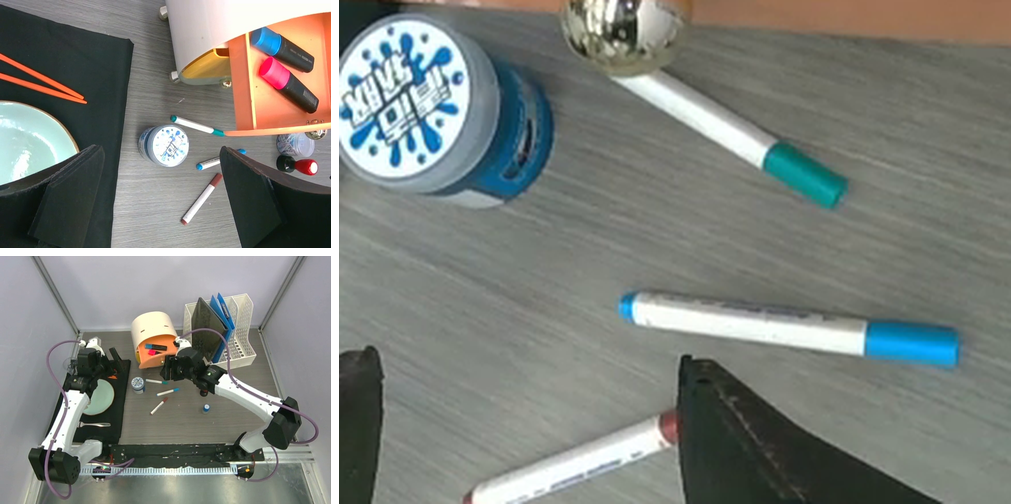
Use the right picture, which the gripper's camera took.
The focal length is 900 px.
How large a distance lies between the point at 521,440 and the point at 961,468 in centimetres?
16.7

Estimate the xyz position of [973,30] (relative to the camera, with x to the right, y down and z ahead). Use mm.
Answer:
(51, -39, 166)

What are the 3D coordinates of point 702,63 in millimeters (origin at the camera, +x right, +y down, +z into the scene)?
(10, -75, 361)

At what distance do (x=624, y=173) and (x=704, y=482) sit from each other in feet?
0.822

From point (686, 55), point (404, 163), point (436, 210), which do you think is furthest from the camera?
point (436, 210)

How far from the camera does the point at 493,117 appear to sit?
0.322m

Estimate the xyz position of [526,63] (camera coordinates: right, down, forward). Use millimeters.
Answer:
(-64, -81, 381)

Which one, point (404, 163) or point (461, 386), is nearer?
point (404, 163)

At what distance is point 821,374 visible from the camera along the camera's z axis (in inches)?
13.43

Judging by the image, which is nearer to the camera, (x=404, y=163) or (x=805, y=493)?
(x=805, y=493)

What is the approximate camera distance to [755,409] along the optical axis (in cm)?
11.9

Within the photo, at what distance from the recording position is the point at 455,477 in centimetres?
37.4

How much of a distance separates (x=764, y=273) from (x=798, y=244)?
0.66 inches

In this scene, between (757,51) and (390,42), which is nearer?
(390,42)

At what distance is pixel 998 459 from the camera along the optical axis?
1.065ft

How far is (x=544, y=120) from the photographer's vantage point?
365 mm

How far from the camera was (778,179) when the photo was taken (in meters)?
0.351

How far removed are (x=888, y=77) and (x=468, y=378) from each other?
0.206 metres

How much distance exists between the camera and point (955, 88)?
1.107ft

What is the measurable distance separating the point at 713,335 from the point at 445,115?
12.9 cm

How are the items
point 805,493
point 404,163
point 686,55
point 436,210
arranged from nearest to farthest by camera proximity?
point 805,493 → point 404,163 → point 686,55 → point 436,210

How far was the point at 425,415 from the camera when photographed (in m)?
0.380

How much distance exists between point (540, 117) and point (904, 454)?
0.188 metres
